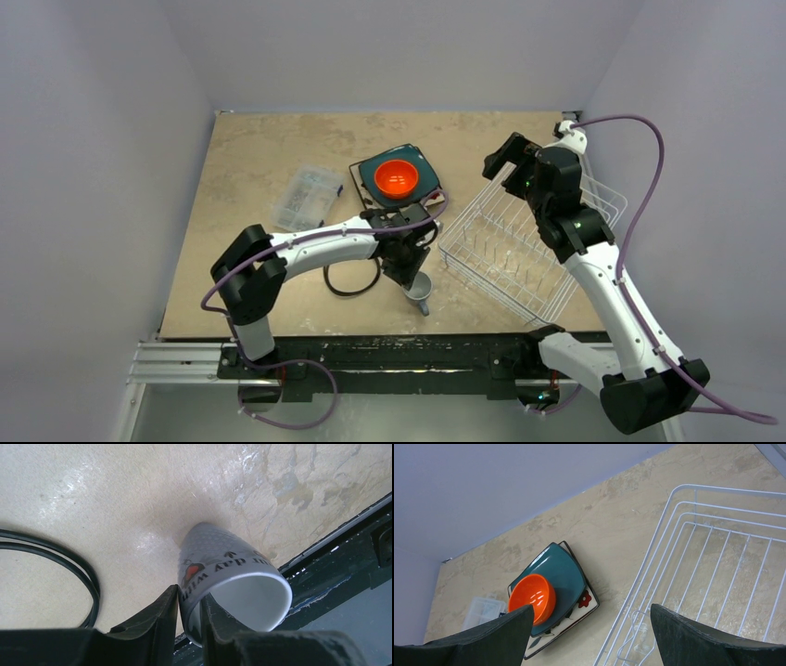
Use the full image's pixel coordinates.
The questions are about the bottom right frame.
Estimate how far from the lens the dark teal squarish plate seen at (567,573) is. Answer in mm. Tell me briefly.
About 459 millimetres.
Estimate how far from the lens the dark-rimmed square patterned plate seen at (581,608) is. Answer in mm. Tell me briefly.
About 422 millimetres.
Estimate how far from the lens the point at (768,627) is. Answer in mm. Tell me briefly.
About 307 millimetres.
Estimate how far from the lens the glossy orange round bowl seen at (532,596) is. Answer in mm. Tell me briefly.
About 449 millimetres.
